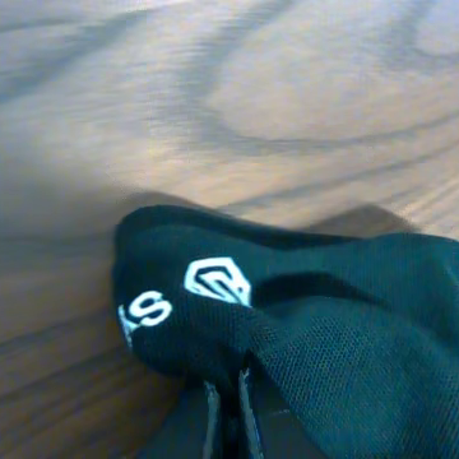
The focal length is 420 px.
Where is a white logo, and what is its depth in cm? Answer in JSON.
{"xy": [216, 281], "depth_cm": 10.4}
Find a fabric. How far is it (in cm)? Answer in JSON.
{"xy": [383, 324], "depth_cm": 10.5}
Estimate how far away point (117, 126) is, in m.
0.124
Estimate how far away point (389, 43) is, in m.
0.178
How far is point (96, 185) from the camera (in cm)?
11.7
